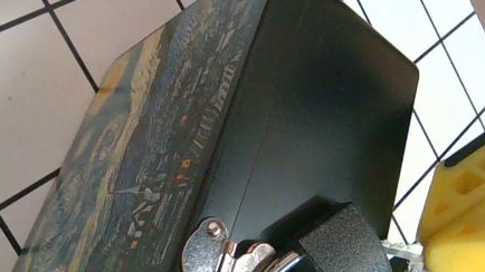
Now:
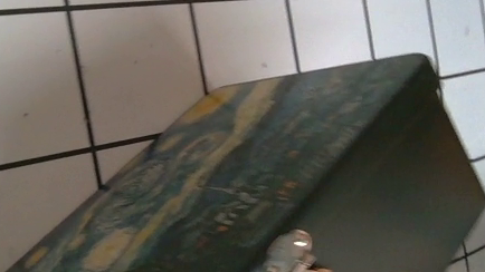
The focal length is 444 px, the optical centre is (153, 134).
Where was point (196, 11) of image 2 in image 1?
[59, 16]
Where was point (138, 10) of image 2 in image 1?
out of view
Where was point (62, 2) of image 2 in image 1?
out of view
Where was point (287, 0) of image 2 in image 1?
out of view
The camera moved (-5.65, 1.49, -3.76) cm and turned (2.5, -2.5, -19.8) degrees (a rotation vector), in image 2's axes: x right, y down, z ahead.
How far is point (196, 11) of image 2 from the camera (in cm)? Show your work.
Match in image 1: (59, 16)
Lens distortion: small
Without the rotation = (59, 16) rotated by (-2.5, 2.5, 19.8) degrees = (121, 16)
Shift in x = 121 - 196 = -75 px
Pixels from centre = 121 - 153 = -32 px
Depth = (focal length * move right - pixels from centre * move ahead) / shift = (444 * (-5.65) - (-32) * (-3.76)) / (-75) = (-2508.6 - 120.32) / (-75) = -2628.92 / (-75) = 35.1 cm
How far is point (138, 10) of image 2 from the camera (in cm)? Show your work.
Match in image 1: out of view, so can't triangulate
Depth by eye ≈ 33.0 cm
